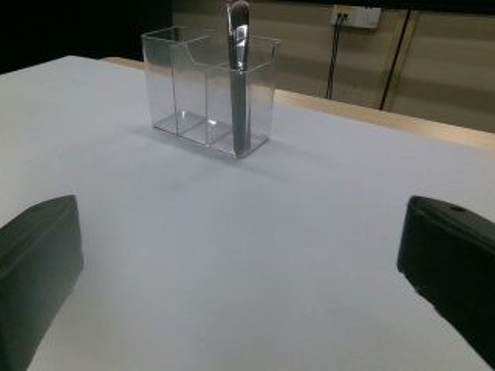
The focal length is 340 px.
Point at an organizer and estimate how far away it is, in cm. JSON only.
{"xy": [191, 74], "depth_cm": 31.3}
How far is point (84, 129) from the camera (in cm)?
38.9
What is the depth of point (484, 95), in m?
1.185
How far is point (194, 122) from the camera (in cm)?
34.2
